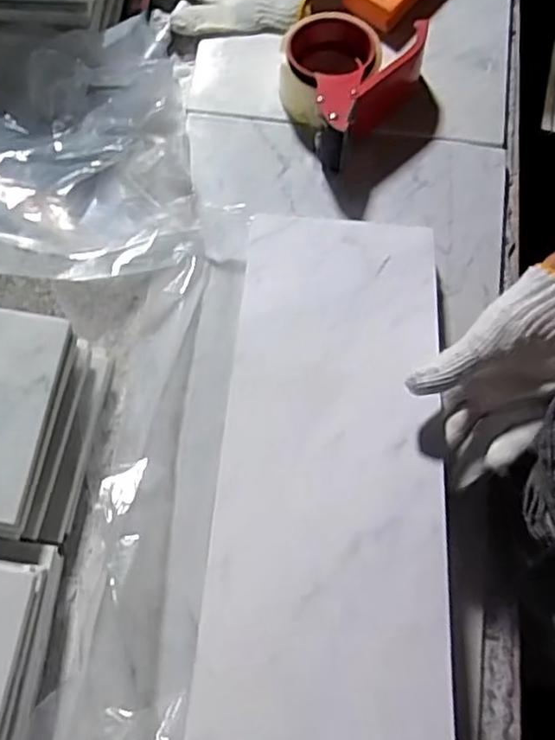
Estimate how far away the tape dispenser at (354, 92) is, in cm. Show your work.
Endpoints: (335, 11), (335, 174)
Actual size ≈ 15.0 cm
Size in the image = 174 − 11 = 163 px
Focal length ≈ 670 px
Distance = focal length × actual size / size in the image = 670 × 15.0 / 163 = 61.7 cm
